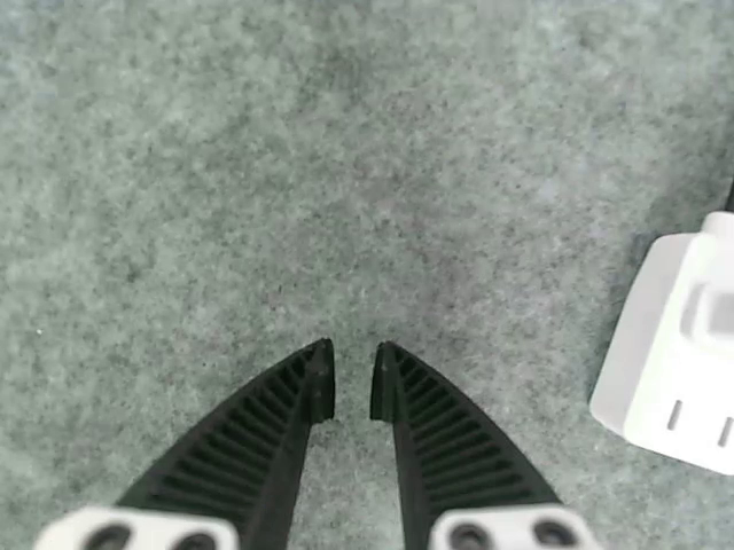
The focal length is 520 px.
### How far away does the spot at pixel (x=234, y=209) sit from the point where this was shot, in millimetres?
Around 131 mm.

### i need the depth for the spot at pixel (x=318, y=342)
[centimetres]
It's 12.5 cm away.

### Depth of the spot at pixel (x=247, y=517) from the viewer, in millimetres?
Looks like 79 mm.

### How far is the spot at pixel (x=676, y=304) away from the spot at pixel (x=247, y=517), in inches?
The distance is about 3.9 in.

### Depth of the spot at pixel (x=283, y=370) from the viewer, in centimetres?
It's roughly 11.3 cm from the lens.

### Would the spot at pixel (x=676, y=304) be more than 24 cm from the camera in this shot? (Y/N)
N

